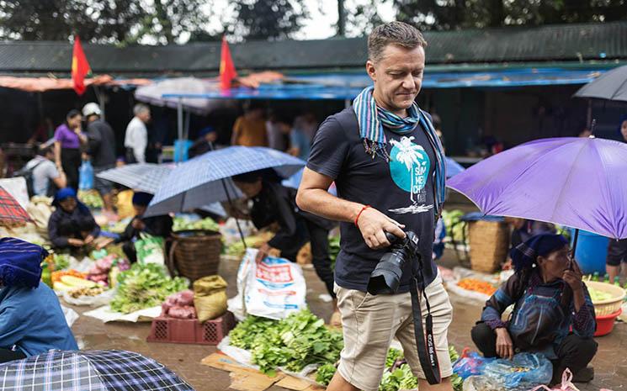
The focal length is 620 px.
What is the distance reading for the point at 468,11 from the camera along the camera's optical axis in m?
17.9

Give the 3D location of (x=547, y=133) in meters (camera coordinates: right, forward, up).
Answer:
(5.40, 14.38, 1.44)

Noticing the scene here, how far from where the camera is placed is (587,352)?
13.3 ft

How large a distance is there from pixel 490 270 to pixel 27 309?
18.1 feet

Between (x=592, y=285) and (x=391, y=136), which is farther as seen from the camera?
(x=592, y=285)

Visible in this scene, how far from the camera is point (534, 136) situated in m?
14.7

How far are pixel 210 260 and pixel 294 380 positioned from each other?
2660 mm

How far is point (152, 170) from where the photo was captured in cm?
718

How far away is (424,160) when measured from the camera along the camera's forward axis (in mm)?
2764

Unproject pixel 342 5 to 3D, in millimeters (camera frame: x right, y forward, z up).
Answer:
(825, 17438, 5324)

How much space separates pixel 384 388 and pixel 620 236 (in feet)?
5.85

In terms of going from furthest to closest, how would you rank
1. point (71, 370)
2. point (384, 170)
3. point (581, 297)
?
1. point (581, 297)
2. point (384, 170)
3. point (71, 370)

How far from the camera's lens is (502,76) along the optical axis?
1107cm

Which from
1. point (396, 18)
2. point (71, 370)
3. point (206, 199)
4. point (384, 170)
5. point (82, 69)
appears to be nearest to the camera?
point (71, 370)

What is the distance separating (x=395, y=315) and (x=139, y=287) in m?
4.04

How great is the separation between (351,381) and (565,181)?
1610mm

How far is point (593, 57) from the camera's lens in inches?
464

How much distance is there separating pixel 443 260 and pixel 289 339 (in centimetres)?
417

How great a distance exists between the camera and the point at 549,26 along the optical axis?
13.5 metres

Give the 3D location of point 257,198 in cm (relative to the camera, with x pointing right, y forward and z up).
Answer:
(-52, 575, -3)

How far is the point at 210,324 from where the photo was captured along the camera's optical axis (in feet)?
17.3

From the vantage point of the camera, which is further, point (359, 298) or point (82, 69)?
point (82, 69)
